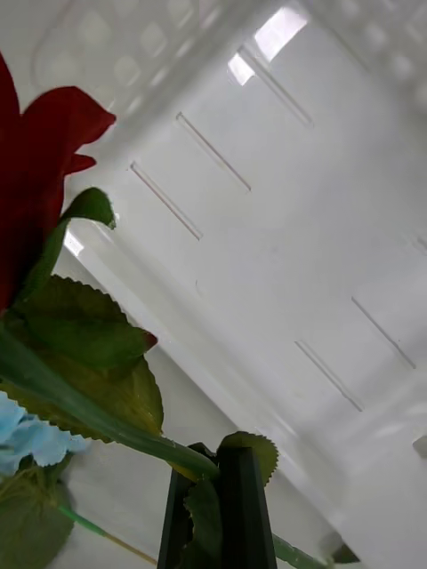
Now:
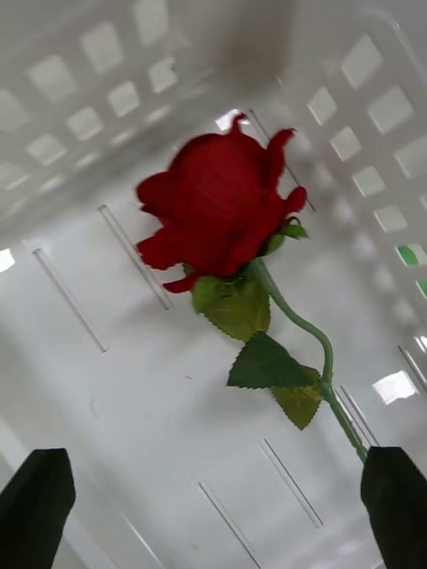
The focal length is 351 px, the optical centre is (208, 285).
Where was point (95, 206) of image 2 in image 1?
[173, 116]
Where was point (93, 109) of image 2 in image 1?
[159, 22]
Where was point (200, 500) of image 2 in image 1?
[299, 356]
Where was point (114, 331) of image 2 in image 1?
[204, 220]
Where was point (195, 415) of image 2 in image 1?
[284, 283]
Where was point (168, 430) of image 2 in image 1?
[263, 299]
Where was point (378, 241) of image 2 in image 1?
out of view
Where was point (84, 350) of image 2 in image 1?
[183, 241]
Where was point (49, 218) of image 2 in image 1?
[137, 135]
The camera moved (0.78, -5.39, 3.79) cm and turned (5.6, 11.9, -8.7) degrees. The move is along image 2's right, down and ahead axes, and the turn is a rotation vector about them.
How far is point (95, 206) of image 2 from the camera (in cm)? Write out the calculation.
Same point in image 1: (173, 116)
Lens distortion: small
Corrected for the turn = (173, 116) rotated by (-5.6, -11.9, 8.7) degrees = (124, 143)
Disparity in y = 143 - 206 = -63 px
Pixels from centre = 143 - 285 = -142 px
Depth = (focal length × move down - pixels from centre × move ahead) / disparity = (351 × (-5.39) - (-142) × 3.79) / (-63) = (-1891.89 - (-538.18)) / (-63) = -1353.71 / (-63) = 21.5 cm
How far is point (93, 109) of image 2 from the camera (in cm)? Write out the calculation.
Same point in image 1: (159, 22)
Lens distortion: too large to triangulate
Depth ≈ 17.5 cm
